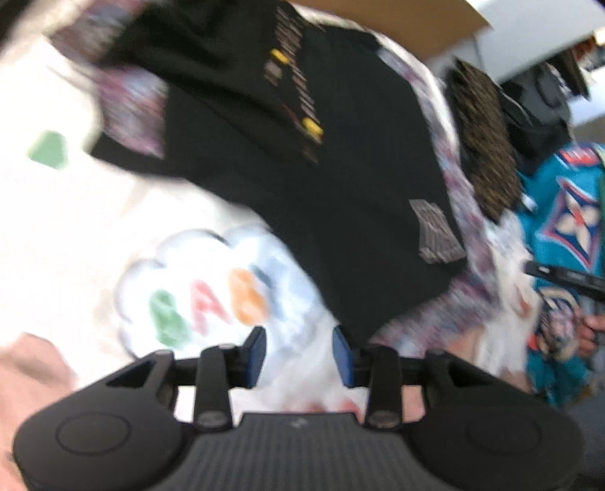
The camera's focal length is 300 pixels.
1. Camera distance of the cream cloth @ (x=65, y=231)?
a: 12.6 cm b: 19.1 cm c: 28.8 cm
b: 19.1 cm
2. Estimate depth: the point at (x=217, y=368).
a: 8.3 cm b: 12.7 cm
a: 8.3 cm
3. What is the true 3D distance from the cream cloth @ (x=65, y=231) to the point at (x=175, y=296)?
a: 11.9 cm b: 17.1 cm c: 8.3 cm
a: 11.9 cm
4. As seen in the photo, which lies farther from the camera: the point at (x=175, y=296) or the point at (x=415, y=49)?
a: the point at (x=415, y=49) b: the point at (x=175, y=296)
a: the point at (x=415, y=49)
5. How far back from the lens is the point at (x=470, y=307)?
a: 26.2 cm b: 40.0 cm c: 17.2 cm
b: 40.0 cm
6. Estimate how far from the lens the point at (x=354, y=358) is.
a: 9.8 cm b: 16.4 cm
a: 9.8 cm
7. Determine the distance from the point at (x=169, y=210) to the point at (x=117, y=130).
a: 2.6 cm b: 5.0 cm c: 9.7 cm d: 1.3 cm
c: 9.7 cm
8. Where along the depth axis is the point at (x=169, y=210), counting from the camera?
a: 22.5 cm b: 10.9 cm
a: 22.5 cm
